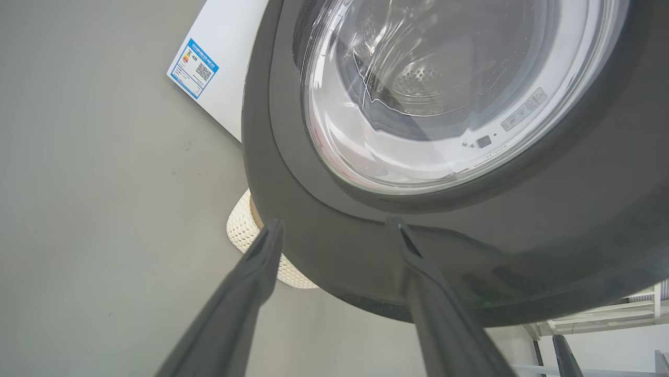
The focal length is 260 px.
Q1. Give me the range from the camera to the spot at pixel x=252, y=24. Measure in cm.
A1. 43.3

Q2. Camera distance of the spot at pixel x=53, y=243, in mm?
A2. 344

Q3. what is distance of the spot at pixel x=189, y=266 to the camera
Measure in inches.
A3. 18.7

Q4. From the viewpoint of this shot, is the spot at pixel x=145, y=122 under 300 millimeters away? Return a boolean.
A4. False

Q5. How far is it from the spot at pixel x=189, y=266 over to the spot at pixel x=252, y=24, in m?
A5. 0.454

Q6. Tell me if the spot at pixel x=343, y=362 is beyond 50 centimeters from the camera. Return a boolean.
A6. True

